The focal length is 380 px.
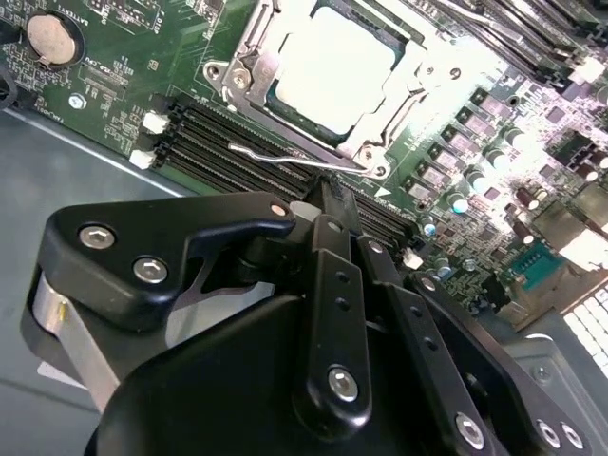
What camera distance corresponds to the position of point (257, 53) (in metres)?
0.164

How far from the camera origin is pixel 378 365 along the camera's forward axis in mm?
84

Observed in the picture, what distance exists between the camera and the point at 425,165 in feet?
0.629

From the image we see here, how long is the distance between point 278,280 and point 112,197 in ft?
0.352

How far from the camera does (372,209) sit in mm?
207

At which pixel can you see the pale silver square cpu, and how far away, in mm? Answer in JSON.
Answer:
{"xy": [332, 67], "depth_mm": 164}

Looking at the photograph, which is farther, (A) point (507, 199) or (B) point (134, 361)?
(A) point (507, 199)

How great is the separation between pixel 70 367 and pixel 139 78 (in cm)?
14.2

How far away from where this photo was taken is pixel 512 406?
0.086 meters

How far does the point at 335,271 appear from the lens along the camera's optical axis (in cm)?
9.6

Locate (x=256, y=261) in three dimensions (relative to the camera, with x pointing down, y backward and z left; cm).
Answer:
(1.1, -11.0, 1.4)

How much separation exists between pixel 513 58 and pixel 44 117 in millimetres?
226

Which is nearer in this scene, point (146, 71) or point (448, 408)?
point (448, 408)

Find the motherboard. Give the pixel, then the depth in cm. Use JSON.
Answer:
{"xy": [105, 96], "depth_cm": 18.2}

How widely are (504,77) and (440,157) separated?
0.045 m

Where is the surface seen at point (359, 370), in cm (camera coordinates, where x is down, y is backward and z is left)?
(2.7, -6.9, -1.0)

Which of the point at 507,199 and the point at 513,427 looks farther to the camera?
the point at 507,199

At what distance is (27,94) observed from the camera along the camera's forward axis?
0.182 meters

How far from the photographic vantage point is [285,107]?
0.178 metres
